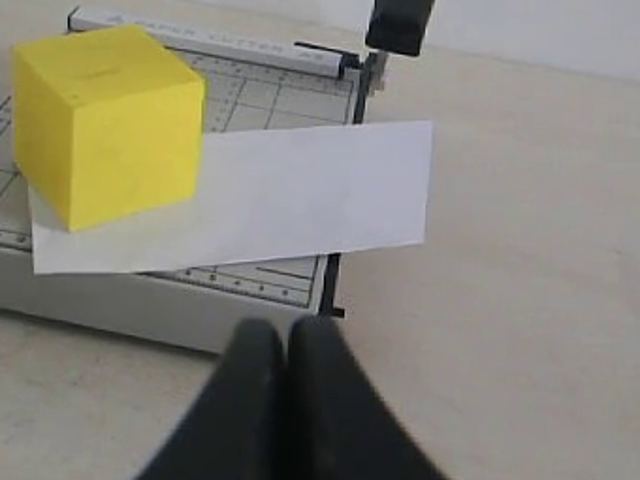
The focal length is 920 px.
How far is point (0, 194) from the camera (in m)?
0.402
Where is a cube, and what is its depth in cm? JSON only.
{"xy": [108, 104], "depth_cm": 36.2}
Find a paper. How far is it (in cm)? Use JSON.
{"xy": [334, 189], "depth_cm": 43.1}
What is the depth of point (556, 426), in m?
0.378
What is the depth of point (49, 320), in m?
0.393
